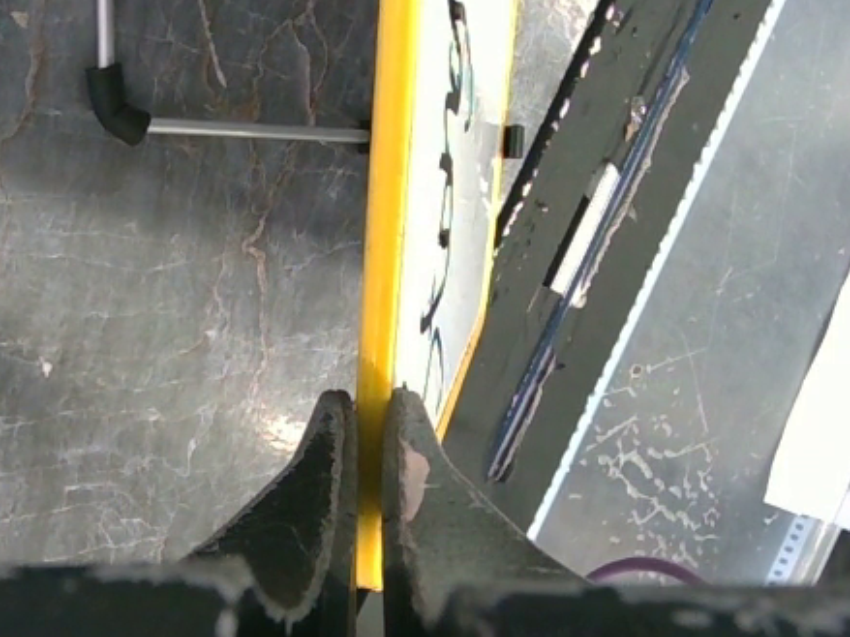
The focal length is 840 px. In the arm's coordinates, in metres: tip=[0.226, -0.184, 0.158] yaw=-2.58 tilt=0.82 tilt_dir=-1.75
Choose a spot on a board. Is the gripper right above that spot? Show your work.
Board: pixel (419, 119)
Going straight down, the gripper lands at: (94, 247)
Offset right in the image: about 0.004 m
Offset up in the image: about 0.051 m
Image right, in the arm's axes = (cos(yaw), sin(yaw)) = (cos(-2.58), sin(-2.58)) = (-0.846, -0.533)
Image up, in the arm's axes = (-sin(yaw), cos(yaw)) = (0.533, -0.846)
Move = offset right * image right + offset up * image up = 0.004 * (-0.846, -0.533) + 0.051 * (0.533, -0.846) = (0.024, -0.045) m
New position = tip + move = (0.226, -0.184) + (0.024, -0.045) = (0.250, -0.229) m
Distance to move = sqrt(0.024^2 + (-0.045)^2) = 0.051 m
Lined up (within 0.02 m)? 0.051 >= 0.02, so no
